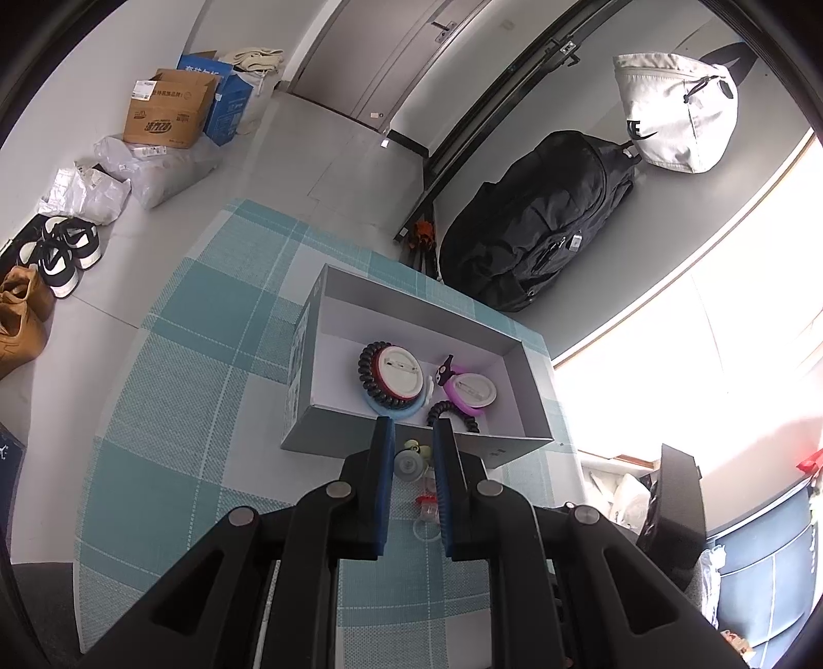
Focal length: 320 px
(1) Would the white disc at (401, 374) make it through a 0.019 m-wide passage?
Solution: No.
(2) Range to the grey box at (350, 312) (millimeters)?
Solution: It's about 220 mm away.
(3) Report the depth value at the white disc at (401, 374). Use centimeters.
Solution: It's roughly 23.0 cm from the lens.
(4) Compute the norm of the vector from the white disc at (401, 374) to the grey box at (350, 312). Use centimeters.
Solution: They're about 5.8 cm apart.
